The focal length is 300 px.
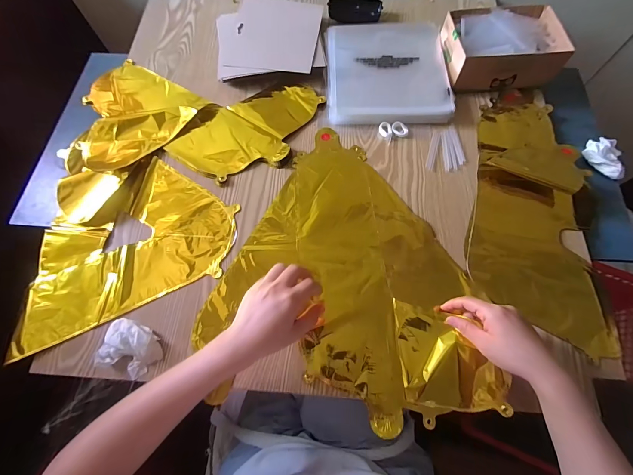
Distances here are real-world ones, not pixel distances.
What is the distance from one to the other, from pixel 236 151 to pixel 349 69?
0.845 ft

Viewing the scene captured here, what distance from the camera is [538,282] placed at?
0.417m

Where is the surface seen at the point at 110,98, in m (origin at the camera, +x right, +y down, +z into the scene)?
(-0.410, -0.277, 0.601)

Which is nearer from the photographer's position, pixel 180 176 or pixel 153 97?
pixel 180 176

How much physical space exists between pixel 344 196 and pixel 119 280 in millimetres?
359

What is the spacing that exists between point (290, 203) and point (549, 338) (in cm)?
40.7

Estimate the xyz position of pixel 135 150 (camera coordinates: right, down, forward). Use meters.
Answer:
(-0.316, -0.152, 0.527)

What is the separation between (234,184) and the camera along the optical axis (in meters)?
0.501

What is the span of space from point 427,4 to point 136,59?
2.075 ft

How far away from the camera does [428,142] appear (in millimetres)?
524

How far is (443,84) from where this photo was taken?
537 mm

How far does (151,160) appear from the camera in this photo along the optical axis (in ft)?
1.715

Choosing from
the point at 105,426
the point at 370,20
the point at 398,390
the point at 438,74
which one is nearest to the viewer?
the point at 105,426

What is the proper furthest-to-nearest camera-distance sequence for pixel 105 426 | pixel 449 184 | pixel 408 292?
1. pixel 449 184
2. pixel 408 292
3. pixel 105 426

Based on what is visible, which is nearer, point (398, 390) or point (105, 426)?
point (105, 426)

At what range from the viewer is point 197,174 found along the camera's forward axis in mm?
506

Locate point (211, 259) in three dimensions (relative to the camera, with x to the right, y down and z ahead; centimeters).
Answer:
(-15.7, 3.3, 45.3)

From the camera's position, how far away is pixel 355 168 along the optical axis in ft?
1.666

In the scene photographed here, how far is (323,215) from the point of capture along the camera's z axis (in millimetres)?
475

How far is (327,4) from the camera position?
2.083ft

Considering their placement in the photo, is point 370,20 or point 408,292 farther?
point 370,20

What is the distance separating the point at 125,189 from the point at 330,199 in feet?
1.097

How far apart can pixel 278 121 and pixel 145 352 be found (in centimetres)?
41.9
